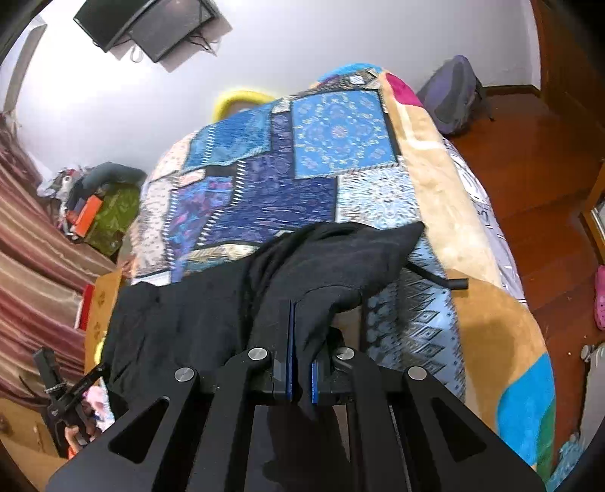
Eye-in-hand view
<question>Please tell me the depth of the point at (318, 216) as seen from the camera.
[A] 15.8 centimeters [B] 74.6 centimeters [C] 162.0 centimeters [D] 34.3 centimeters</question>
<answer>[D] 34.3 centimeters</answer>
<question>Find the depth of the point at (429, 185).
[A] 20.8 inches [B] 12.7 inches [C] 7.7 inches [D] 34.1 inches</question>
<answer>[B] 12.7 inches</answer>
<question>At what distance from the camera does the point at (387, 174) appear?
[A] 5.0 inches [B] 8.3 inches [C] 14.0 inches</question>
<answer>[C] 14.0 inches</answer>
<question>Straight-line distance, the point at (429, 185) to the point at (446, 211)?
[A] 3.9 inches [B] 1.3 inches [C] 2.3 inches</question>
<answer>[C] 2.3 inches</answer>
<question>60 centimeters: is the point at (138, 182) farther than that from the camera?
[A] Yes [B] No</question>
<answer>[A] Yes</answer>
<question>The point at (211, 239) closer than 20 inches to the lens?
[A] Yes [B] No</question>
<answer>[A] Yes</answer>
